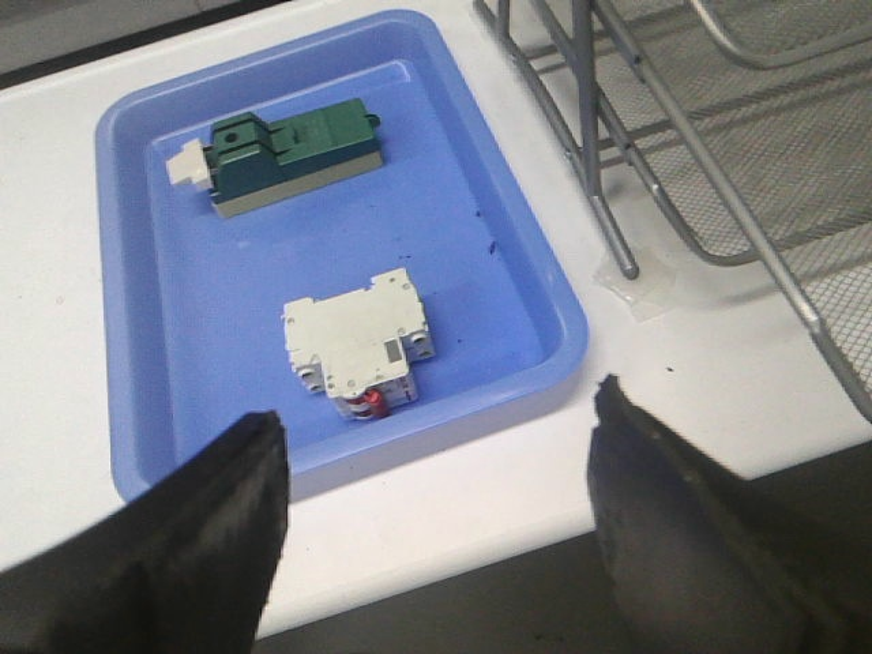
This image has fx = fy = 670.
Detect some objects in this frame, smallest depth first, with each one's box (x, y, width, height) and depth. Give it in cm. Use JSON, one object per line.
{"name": "white circuit breaker", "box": [283, 268, 152, 152], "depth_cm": 35.4}
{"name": "green plastic device", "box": [168, 98, 215, 119], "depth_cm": 43.2}
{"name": "blue tray", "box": [97, 11, 490, 488], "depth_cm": 43.4}

